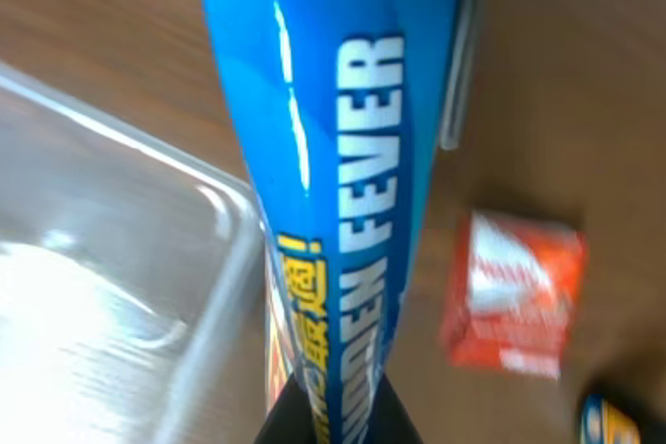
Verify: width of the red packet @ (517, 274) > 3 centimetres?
yes

